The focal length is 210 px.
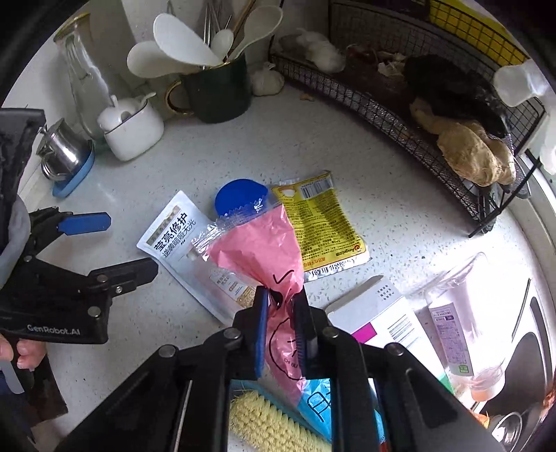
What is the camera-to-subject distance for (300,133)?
0.219 m

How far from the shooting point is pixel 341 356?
0.061 metres

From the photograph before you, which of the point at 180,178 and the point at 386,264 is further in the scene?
the point at 180,178

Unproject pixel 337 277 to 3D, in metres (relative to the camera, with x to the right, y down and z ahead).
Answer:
(0.044, 0.031, 0.154)

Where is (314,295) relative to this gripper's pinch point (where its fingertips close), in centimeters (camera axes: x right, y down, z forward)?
(2.4, 0.7, 2.0)

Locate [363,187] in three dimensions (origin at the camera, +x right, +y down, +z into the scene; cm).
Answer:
(7.9, -4.6, 18.5)

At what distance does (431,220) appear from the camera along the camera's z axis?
0.549 feet

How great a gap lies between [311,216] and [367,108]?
5.65 inches

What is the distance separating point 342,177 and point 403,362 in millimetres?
171

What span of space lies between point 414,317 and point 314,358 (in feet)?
0.393

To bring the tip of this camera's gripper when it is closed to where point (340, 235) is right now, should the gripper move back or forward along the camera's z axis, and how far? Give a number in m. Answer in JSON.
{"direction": "forward", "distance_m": 0.037}

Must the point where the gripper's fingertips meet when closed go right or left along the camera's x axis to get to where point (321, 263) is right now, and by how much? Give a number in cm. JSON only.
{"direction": "right", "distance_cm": 3.1}

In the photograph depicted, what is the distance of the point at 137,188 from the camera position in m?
0.204

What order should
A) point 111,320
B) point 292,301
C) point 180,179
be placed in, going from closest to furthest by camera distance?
point 292,301 < point 111,320 < point 180,179

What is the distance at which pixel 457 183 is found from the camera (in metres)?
0.146

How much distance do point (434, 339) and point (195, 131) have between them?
348 millimetres

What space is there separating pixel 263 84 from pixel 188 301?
29.8 centimetres

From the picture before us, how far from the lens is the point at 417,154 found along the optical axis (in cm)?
16.9

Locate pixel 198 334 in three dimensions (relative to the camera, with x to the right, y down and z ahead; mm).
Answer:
(-63, 76, 141)

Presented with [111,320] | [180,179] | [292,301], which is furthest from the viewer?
[180,179]

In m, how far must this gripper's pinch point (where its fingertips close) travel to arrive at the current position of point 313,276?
0.035

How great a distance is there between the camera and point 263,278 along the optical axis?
0.118 meters

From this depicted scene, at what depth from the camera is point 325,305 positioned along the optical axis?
0.146 m

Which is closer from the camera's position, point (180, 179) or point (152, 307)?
point (152, 307)

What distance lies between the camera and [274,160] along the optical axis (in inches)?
8.00

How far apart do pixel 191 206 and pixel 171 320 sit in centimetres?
10.6

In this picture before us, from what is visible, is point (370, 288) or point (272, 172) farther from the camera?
point (272, 172)
